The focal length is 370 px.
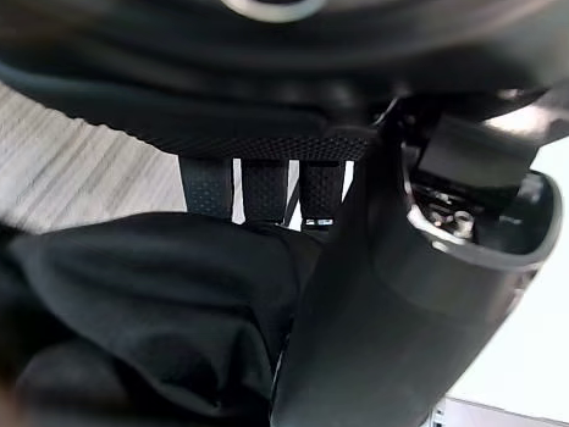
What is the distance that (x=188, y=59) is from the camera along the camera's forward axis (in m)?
0.058

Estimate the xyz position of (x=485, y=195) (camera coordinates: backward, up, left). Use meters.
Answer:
(-0.060, 0.003, -0.034)

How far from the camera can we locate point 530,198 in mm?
62

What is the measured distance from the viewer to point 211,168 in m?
0.108

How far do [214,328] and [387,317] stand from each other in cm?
5.4

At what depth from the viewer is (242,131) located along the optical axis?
76 millimetres

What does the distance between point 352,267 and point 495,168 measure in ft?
0.092

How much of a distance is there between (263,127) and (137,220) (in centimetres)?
6.0

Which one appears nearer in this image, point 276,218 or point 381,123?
point 381,123

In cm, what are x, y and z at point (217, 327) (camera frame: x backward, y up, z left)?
(-9.9, -3.1, 1.8)

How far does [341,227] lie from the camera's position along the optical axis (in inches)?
2.70

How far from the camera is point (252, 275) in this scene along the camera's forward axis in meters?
0.103

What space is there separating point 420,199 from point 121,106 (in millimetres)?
54

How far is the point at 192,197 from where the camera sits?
0.117 meters

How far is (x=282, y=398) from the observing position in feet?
0.284

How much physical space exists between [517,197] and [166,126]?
0.214 feet

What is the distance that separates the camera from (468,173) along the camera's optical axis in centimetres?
5.9

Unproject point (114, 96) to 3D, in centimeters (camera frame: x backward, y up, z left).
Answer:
(-6.6, 2.0, 2.9)

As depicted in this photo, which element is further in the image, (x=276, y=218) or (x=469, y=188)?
(x=276, y=218)

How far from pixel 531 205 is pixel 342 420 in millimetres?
58

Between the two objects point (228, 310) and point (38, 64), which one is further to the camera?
point (228, 310)
